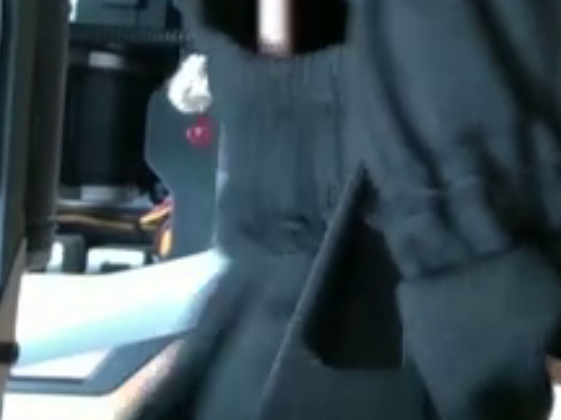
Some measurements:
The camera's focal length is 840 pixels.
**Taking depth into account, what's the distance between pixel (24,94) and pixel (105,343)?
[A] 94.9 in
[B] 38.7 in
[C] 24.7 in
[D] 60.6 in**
C

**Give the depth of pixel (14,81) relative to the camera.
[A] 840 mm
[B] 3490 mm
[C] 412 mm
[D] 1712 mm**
C

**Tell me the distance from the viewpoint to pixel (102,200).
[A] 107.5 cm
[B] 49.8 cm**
A

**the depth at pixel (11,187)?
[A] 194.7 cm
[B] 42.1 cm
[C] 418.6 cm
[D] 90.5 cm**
B

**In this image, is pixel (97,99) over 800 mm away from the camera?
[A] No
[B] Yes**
B

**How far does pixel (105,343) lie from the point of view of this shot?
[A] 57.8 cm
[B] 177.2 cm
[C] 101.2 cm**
C

